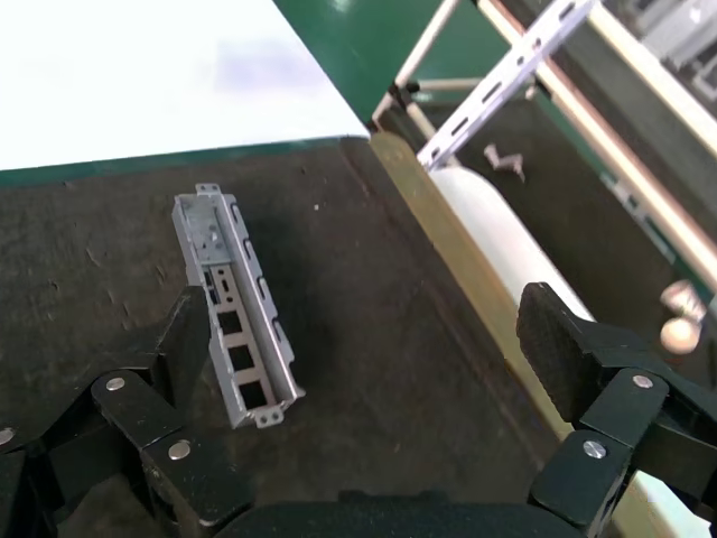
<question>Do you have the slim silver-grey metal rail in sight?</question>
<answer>yes</answer>
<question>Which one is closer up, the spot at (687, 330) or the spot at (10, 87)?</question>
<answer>It looks like the spot at (10, 87) is nearer.</answer>
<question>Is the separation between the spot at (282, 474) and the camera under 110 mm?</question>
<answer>no</answer>
